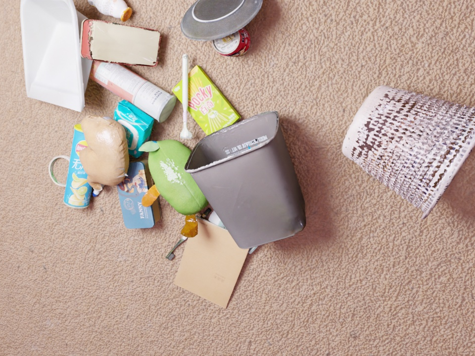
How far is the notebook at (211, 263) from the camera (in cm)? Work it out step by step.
Edge pixels: (227, 230), (195, 294)
Physical span across the line of sight ≈ 17.7 cm
Apparent span = sqrt((227 - 195)^2 + (294 - 230)^2) = 72 px
Focal length ≈ 450 px
Depth = focal length * physical span / apparent span = 450 * 17.7 / 72 = 110.6 cm
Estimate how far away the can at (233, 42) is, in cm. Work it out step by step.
Edge pixels: (214, 48), (249, 34)
Physical span across the line of sight ≈ 8.1 cm
Apparent span = sqrt((249 - 214)^2 + (48 - 34)^2) = 38 px
Depth = focal length * physical span / apparent span = 450 * 8.1 / 38 = 95.9 cm
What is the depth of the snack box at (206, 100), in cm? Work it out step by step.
Edge pixels: (190, 70), (233, 123)
Physical span across the line of sight ≈ 15.7 cm
Apparent span = sqrt((233 - 190)^2 + (123 - 70)^2) = 68 px
Depth = focal length * physical span / apparent span = 450 * 15.7 / 68 = 103.9 cm
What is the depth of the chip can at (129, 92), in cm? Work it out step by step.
Edge pixels: (92, 65), (171, 112)
Physical span across the line of sight ≈ 21.7 cm
Apparent span = sqrt((171 - 92)^2 + (112 - 65)^2) = 92 px
Depth = focal length * physical span / apparent span = 450 * 21.7 / 92 = 106.1 cm
